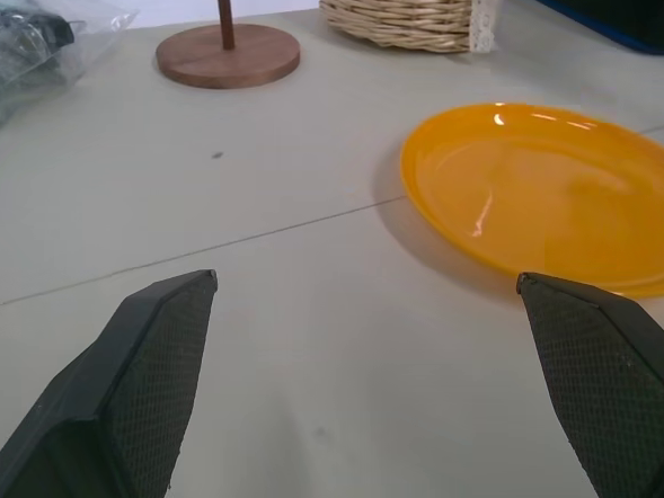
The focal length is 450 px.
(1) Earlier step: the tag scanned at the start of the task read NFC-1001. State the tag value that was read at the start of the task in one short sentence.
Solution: The tag read NFC-1001.
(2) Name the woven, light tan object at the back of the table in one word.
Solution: Basket
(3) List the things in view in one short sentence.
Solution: There is a yellow-orange plate, a wicker basket, a round wooden base with a post, a clear plastic bag and two dark gripper fingers on a pale table.
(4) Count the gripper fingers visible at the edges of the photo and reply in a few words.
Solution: Two gripper fingers
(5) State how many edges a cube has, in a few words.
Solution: Twelve edges
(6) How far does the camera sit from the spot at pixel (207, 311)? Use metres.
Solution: 0.099
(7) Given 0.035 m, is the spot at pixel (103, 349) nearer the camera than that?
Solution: no
